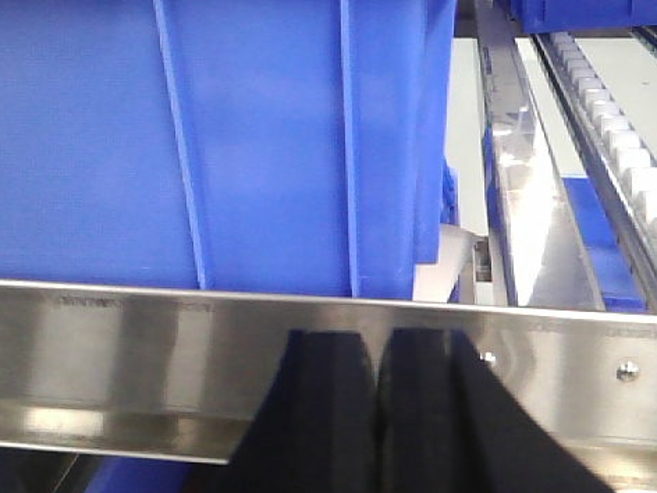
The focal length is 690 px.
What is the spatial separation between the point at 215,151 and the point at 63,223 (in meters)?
0.08

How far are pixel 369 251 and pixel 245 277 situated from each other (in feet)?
0.18

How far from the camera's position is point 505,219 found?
1.153ft

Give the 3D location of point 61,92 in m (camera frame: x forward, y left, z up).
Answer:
(0.271, 0.103, 0.060)

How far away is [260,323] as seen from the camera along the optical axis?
0.992 ft

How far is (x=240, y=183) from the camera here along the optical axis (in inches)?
11.12

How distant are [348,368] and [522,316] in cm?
19.5

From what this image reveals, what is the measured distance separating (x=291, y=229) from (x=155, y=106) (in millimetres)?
73

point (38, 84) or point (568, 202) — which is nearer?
point (38, 84)

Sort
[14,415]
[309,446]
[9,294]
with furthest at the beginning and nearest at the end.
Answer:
[14,415] > [9,294] > [309,446]

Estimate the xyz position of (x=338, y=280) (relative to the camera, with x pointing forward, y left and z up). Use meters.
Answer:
(0.300, -0.005, -0.015)

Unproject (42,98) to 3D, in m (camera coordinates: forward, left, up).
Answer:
(0.274, 0.111, 0.058)

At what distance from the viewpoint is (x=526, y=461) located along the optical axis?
7.8 cm

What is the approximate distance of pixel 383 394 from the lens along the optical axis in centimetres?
9.6

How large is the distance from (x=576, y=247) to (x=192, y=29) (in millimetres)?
201

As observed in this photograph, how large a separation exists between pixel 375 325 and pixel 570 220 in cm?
12.7

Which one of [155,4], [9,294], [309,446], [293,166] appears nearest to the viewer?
[309,446]

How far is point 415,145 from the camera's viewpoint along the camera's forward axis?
0.27 m

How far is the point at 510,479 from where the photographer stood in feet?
0.24

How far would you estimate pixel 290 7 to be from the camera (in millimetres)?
243

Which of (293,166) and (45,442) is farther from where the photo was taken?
(45,442)

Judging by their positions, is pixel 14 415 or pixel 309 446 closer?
pixel 309 446

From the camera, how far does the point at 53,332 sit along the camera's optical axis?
1.057 ft
